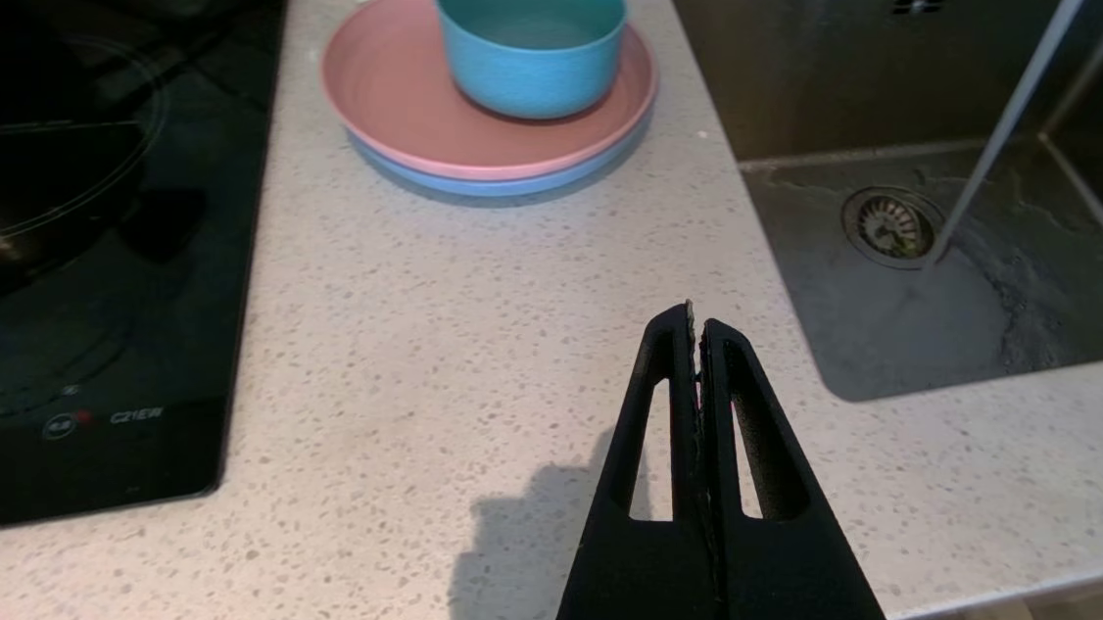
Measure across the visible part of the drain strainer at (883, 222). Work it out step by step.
True span ≈ 9.5 cm
Edge pixels: (845, 206), (933, 243)
Span in pixels = √((933 - 845)² + (243 - 206)²) = 95 px
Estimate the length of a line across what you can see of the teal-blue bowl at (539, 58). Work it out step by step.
True span ≈ 9.3 cm
Edge pixels: (447, 58), (617, 58)
Span in pixels = 617 - 447 = 170 px
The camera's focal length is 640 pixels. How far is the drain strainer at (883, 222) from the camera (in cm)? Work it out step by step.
Distance from the camera = focal length × true span / span in pixels = 640 × 9.5 / 95 = 64.0 cm
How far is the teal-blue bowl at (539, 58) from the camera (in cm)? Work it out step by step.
Distance from the camera = focal length × true span / span in pixels = 640 × 9.3 / 170 = 35.0 cm
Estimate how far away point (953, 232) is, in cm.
65.5
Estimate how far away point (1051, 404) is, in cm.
30.3
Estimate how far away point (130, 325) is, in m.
0.283
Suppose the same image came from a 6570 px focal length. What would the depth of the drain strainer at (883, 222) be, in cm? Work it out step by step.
Distance from the camera = focal length × true span / span in pixels = 6570 × 9.5 / 95 = 657.0 cm
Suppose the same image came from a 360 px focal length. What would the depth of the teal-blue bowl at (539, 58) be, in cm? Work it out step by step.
Distance from the camera = focal length × true span / span in pixels = 360 × 9.3 / 170 = 19.7 cm
